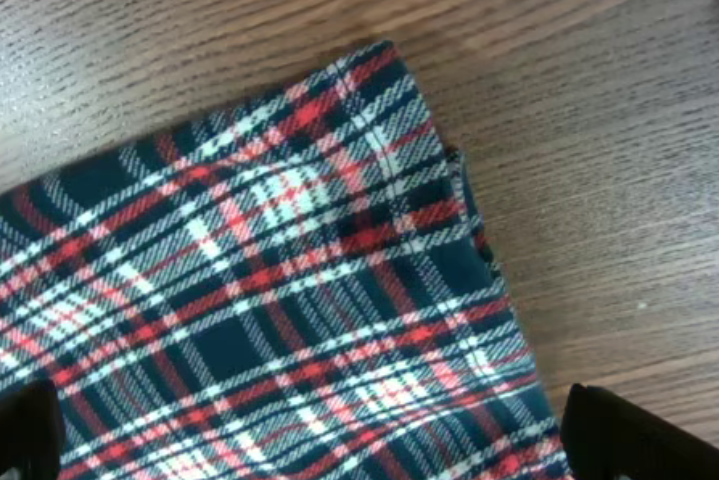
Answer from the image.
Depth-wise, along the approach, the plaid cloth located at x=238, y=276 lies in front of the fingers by 7 cm.
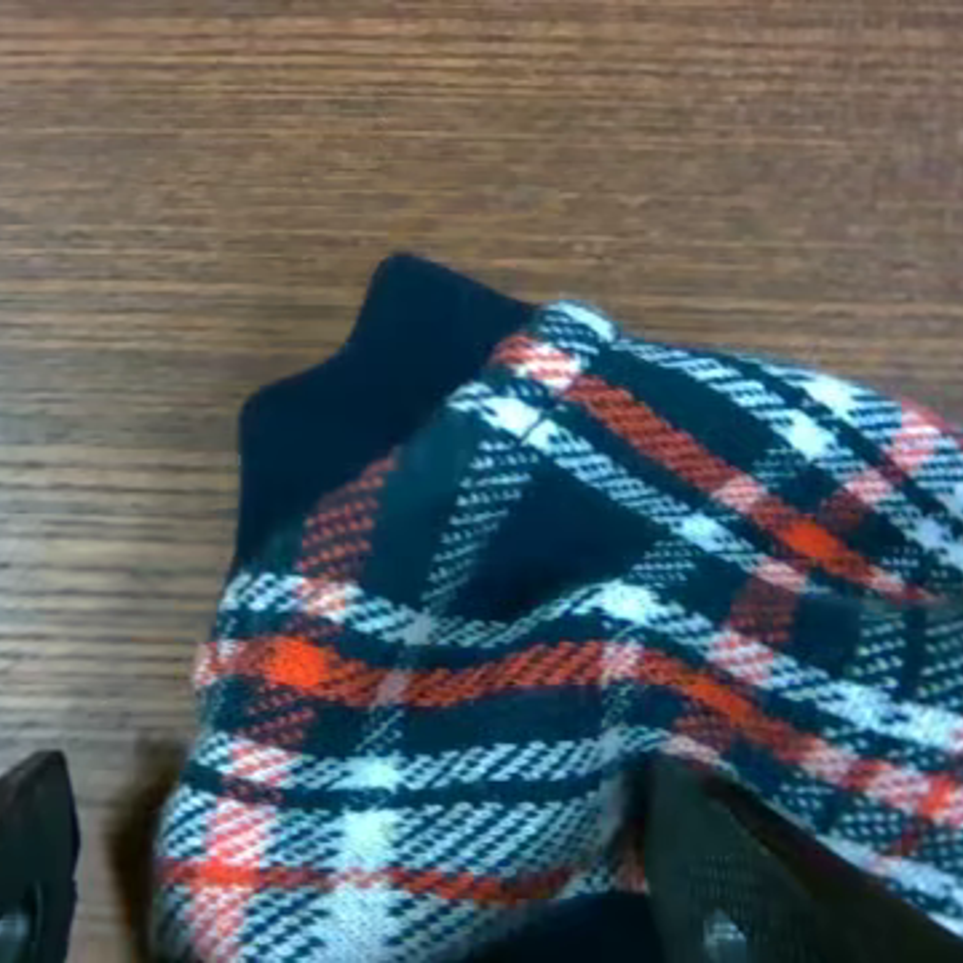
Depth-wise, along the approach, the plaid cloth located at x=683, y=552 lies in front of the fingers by 2 cm.
